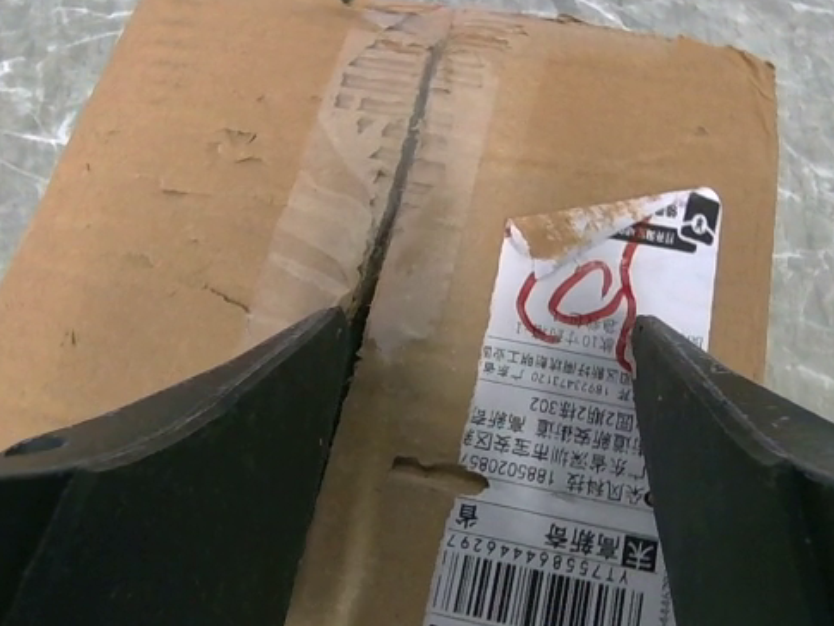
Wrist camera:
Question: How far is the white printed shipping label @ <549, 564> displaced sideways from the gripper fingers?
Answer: 0.014 metres right

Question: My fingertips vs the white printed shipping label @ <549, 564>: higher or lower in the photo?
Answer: higher

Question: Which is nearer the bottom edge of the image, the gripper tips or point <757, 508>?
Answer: point <757, 508>

